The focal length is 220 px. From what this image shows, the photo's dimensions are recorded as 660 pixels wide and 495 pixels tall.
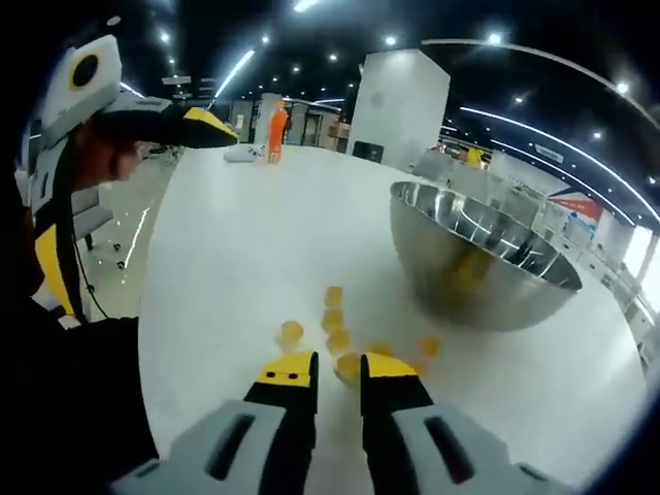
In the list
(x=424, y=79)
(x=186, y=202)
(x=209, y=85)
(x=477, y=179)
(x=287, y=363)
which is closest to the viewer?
(x=287, y=363)

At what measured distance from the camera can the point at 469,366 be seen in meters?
0.13

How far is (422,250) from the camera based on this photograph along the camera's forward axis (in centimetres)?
13.0

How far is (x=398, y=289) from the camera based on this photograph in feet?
0.66

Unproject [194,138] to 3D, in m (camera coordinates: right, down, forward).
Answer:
(-0.108, -0.082, 0.118)

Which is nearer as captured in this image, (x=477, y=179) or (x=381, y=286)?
(x=381, y=286)

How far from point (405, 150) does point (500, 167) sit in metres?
5.95

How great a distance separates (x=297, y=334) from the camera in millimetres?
137

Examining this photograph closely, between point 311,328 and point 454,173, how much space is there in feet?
7.89

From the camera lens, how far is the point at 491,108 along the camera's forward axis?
3108 millimetres

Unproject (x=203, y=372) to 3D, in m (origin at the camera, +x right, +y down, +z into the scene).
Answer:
(-0.080, 0.072, 0.093)

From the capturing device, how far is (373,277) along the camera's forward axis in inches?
8.33

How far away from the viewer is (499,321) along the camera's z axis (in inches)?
4.22

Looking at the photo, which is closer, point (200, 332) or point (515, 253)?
point (200, 332)

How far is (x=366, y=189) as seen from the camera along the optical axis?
0.55 m

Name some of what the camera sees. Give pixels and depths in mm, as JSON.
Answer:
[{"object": "white table", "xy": [227, 237], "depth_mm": 226}, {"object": "stainless steel bowl", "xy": [480, 258], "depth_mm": 96}]

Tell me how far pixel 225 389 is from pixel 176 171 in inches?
26.18

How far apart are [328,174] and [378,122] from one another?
2.70 m
